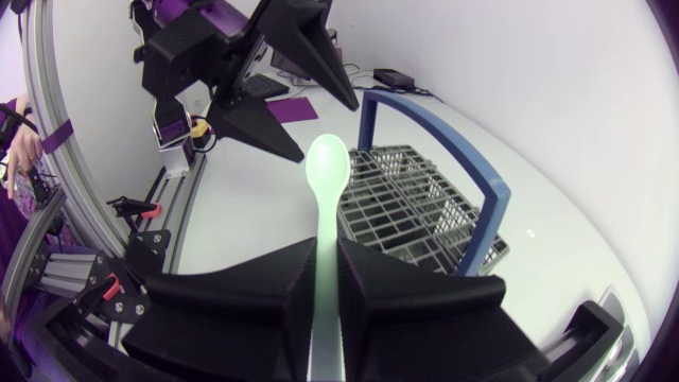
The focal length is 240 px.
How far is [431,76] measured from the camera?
956mm

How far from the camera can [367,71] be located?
1397 mm

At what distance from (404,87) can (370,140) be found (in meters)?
0.87

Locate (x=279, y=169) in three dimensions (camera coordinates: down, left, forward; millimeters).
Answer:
(-21, 109, 515)

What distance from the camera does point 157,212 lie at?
1.097 ft

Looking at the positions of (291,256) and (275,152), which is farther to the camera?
(275,152)

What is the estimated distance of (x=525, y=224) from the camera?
14.01 inches

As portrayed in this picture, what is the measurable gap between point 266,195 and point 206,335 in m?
0.42

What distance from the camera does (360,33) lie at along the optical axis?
5.216 ft

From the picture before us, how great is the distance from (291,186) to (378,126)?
35.9 cm

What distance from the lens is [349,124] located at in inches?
27.66

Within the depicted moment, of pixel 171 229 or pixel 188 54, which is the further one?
pixel 171 229

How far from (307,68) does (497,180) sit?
0.460ft

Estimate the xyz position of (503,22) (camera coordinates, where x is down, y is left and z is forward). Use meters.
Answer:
(-0.492, -0.547, 0.487)

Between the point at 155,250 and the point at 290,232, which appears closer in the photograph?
the point at 155,250

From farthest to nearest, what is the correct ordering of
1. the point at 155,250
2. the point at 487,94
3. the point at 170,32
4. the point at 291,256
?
the point at 487,94, the point at 155,250, the point at 170,32, the point at 291,256

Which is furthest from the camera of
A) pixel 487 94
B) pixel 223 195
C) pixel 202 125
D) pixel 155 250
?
pixel 487 94

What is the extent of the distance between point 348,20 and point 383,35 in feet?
2.31

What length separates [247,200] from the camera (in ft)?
1.42

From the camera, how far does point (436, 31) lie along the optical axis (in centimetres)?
81.9

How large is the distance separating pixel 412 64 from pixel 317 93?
1.731 ft

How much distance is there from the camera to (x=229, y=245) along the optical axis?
1.131 ft

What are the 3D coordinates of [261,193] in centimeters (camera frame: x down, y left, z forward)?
(2.8, 13.1, 45.0)
